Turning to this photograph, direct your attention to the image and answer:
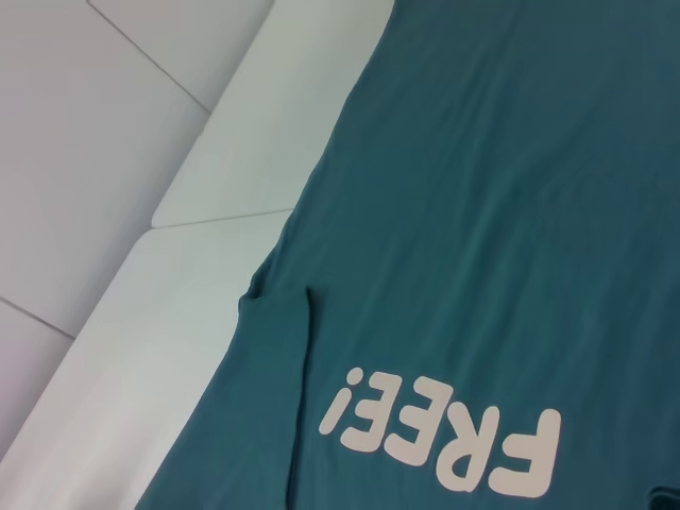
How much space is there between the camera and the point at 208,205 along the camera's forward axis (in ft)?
2.570

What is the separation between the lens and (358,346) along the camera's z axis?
0.465 meters

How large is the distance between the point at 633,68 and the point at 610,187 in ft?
0.331

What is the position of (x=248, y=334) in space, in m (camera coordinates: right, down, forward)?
(-0.084, 0.065, 0.549)

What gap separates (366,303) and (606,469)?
21.8cm

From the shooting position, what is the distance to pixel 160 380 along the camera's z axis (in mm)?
627

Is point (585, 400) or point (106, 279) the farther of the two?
point (106, 279)

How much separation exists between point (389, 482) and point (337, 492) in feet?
0.132

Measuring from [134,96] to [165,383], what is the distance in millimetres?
449

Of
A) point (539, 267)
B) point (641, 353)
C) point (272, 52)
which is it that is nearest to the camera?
point (641, 353)

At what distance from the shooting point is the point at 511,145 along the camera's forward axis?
475 mm

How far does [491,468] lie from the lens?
345 mm

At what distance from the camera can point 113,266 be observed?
87.7 cm

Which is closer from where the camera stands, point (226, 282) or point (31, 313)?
point (226, 282)

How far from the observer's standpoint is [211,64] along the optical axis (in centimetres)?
96.4

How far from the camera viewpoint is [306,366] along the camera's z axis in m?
0.490

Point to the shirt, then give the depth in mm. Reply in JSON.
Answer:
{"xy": [510, 214], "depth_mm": 437}

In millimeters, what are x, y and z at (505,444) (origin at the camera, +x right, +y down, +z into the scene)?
(85, 100, 347)
